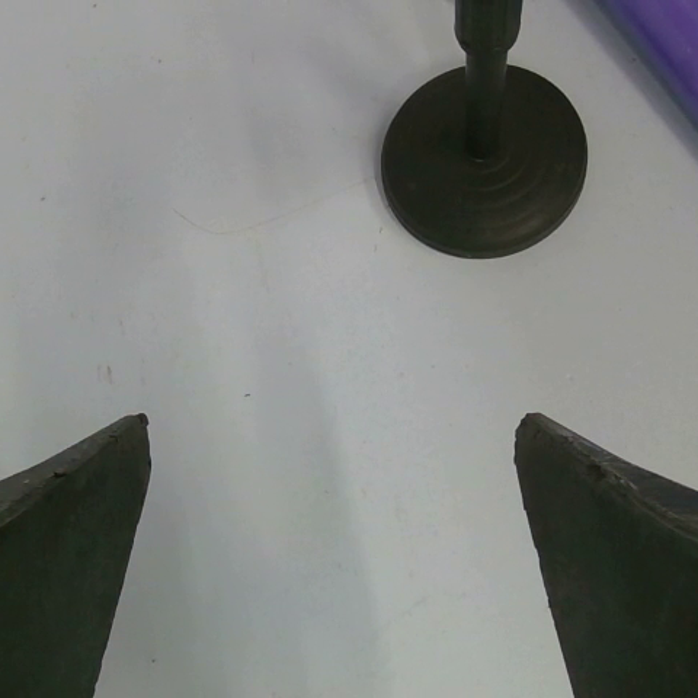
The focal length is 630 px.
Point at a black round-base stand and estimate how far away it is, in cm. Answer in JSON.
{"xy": [486, 138], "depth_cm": 30.8}
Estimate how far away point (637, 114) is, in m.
0.33
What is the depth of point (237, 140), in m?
0.38
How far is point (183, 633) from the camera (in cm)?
33.1
